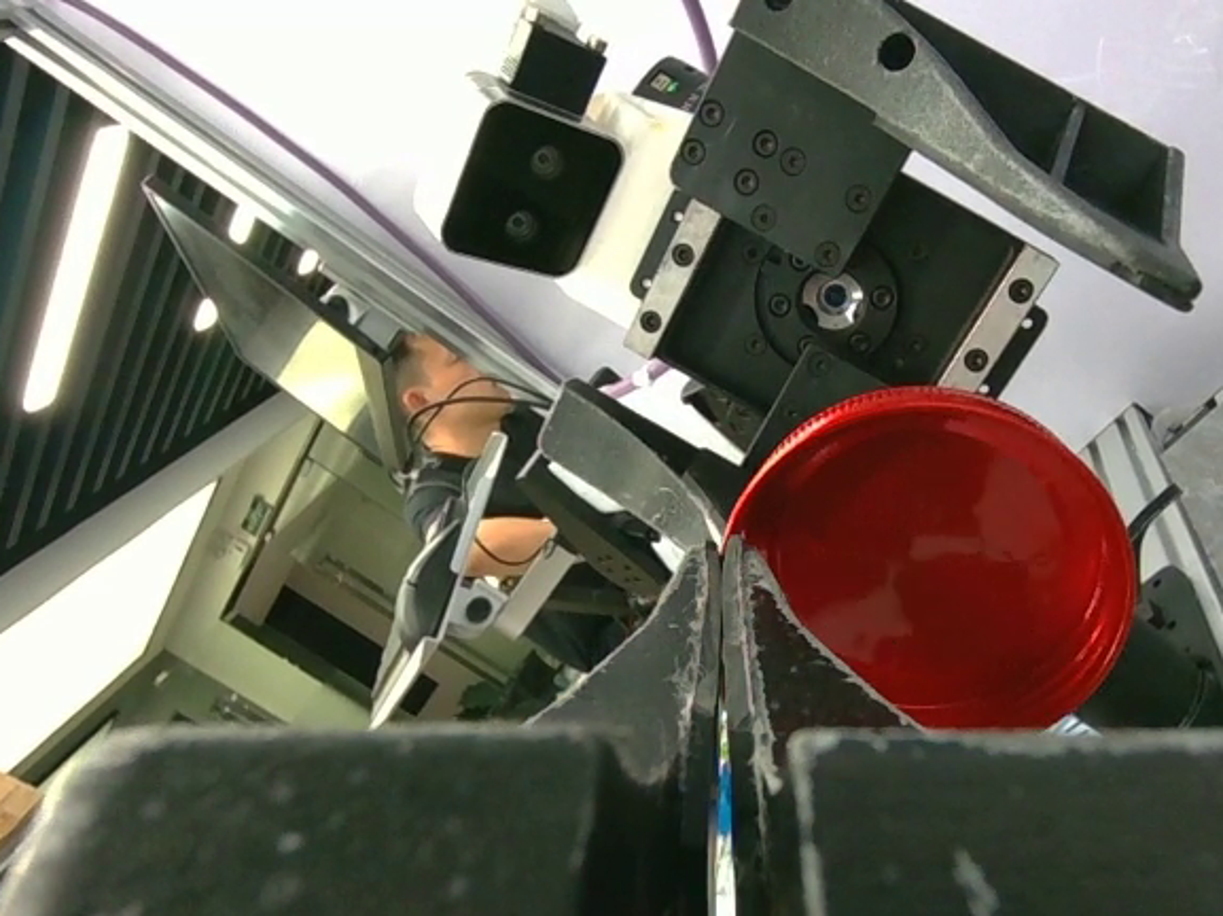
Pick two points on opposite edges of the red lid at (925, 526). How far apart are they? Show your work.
True size ≈ 6.4 cm
Edge pixels: (816, 417), (1092, 692)
Size in the image = sqrt((1092 - 816)^2 + (692 - 417)^2) = 390 px
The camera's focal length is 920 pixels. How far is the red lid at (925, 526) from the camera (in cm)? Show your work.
Distance = focal length * true size / size in the image = 920 * 6.4 / 390 = 15.1 cm
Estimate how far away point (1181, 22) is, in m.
0.594
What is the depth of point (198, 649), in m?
4.863
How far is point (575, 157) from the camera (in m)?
0.239
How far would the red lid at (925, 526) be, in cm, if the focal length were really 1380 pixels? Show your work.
Distance = focal length * true size / size in the image = 1380 * 6.4 / 390 = 22.6 cm
